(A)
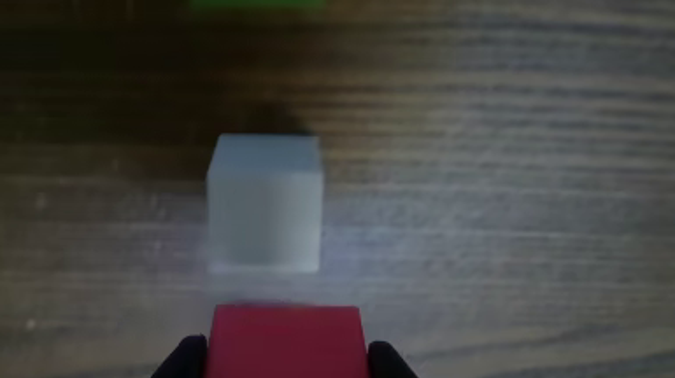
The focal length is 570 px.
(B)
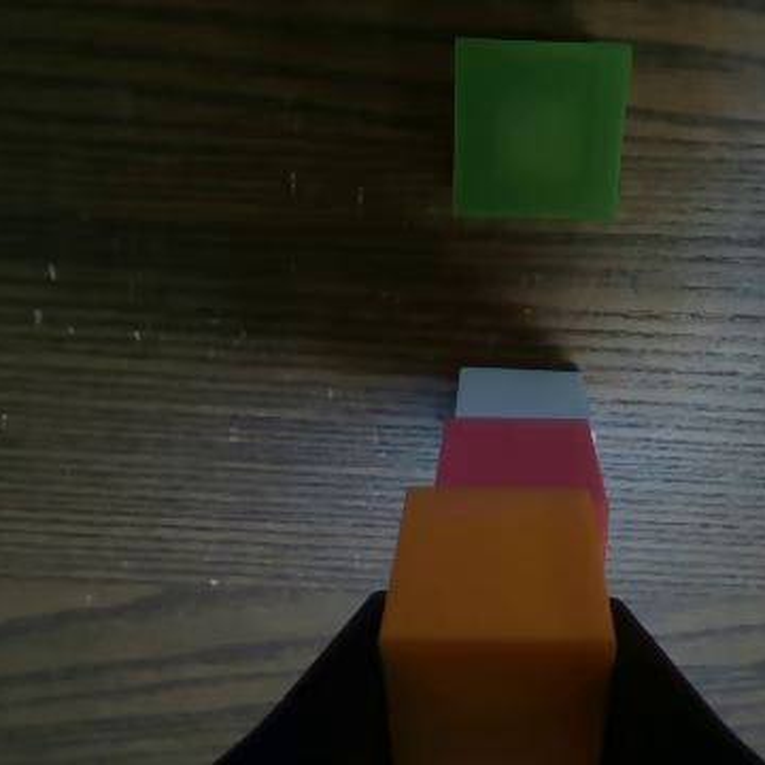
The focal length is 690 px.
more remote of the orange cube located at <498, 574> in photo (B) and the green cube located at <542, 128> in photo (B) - the green cube
